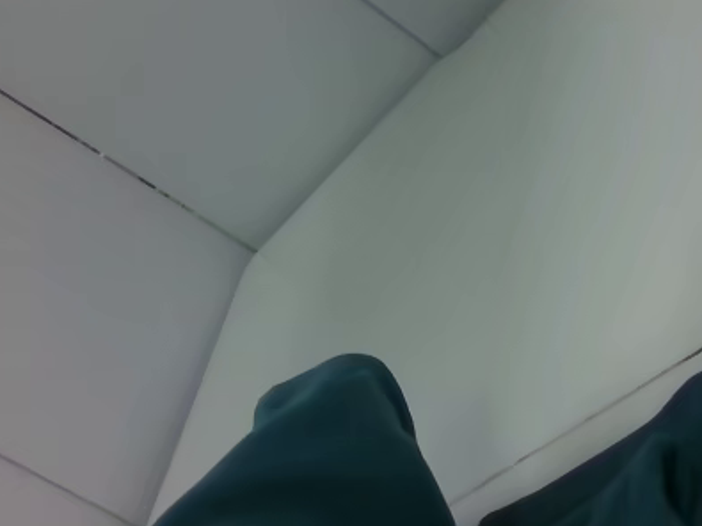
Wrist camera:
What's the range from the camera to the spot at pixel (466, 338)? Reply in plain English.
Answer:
Looks like 0.676 m.
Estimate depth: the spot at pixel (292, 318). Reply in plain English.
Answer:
Close to 1.065 m.
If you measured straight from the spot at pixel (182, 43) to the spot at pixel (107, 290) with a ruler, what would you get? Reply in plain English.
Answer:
About 0.298 m, straight-line.
